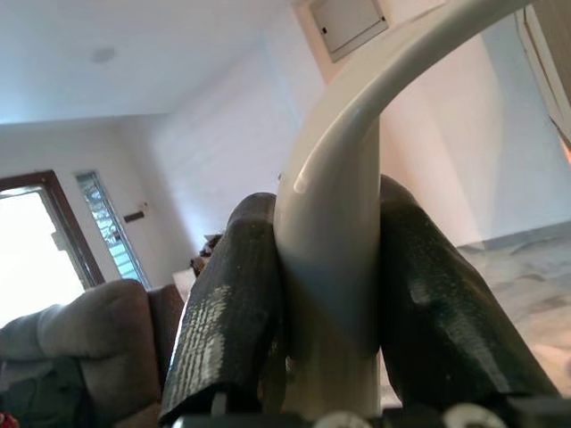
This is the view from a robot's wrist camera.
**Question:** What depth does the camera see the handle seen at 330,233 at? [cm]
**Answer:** 6.4 centimeters

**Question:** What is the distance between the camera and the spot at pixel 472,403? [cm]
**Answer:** 7.3 centimeters

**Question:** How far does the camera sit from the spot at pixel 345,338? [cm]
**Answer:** 7.0 centimeters

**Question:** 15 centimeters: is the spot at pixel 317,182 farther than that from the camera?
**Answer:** no

